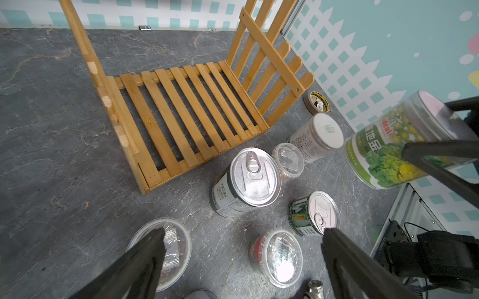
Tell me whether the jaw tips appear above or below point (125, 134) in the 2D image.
below

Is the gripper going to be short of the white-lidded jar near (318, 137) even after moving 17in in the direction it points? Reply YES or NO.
NO

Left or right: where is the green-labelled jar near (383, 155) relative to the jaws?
right

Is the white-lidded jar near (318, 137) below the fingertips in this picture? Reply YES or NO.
NO

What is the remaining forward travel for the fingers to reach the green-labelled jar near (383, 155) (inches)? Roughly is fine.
5in

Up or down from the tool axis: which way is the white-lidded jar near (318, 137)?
down

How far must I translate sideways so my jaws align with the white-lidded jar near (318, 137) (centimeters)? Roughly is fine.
16cm right

